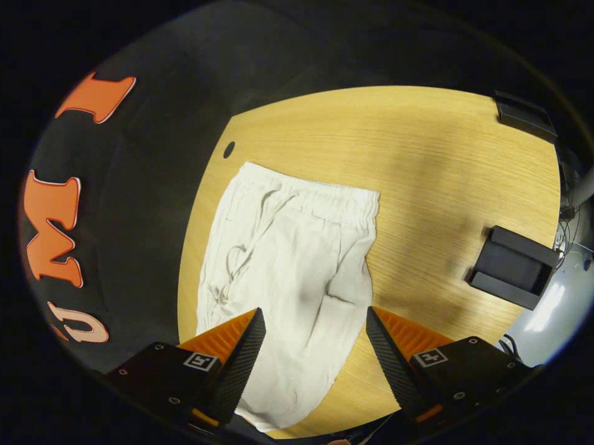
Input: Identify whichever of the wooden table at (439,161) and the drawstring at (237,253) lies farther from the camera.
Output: The drawstring.
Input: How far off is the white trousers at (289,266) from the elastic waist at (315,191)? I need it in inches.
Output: 4.2 inches.
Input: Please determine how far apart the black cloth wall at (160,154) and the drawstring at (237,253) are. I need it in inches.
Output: 18.3 inches.
